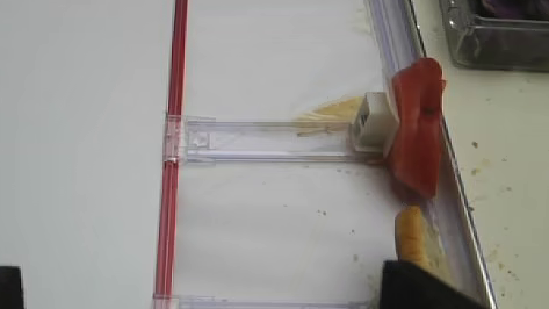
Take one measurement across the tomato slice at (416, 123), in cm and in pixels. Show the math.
Actual size ≈ 8.8 cm
Opposite edges: (411, 190), (421, 58)
Size in the image = √((421 - 411)² + (190 - 58)²) = 132 px
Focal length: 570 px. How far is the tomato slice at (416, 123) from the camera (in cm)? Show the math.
Distance = focal length · actual size / size in the image = 570 · 8.8 / 132 = 38.0 cm
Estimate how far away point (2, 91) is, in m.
0.439
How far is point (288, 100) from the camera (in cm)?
43.0
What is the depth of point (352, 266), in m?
0.354
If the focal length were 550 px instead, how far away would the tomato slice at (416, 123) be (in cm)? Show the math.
Distance = focal length · actual size / size in the image = 550 · 8.8 / 132 = 36.7 cm
